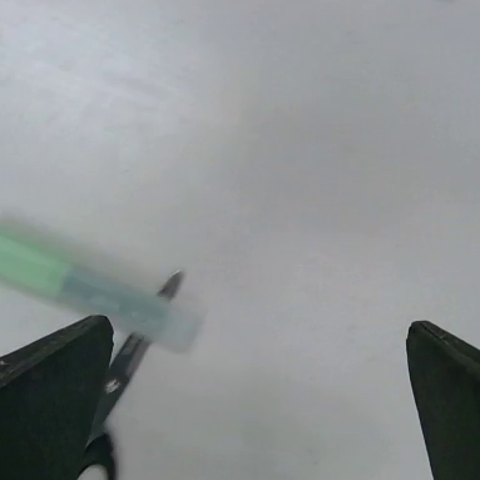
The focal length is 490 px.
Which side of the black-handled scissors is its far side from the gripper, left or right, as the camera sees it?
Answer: left
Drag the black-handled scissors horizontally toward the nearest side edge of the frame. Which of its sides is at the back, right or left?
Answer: right
